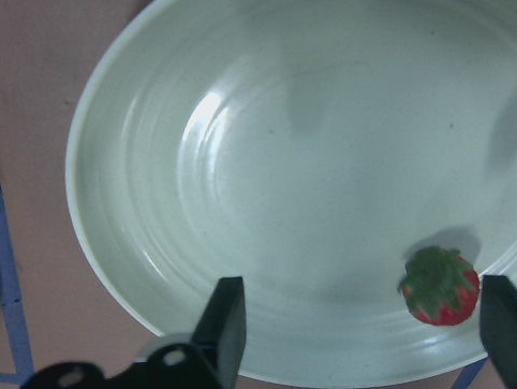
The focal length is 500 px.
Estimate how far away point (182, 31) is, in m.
0.142
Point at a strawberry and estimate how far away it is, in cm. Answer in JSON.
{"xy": [439, 288], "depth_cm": 20.1}
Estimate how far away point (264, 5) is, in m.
0.144
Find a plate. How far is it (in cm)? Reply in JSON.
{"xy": [345, 98], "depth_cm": 17.0}
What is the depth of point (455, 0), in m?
0.146
